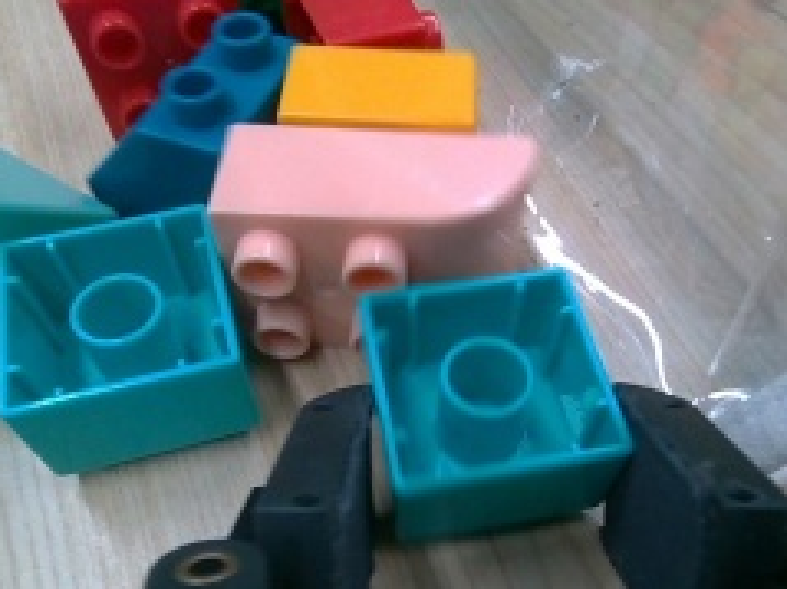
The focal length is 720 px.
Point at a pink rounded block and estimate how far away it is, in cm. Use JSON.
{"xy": [353, 212], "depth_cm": 10.1}
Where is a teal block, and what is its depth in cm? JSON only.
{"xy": [123, 363], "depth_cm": 10.4}
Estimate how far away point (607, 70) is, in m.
0.173
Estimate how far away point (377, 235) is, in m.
0.104
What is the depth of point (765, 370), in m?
0.128
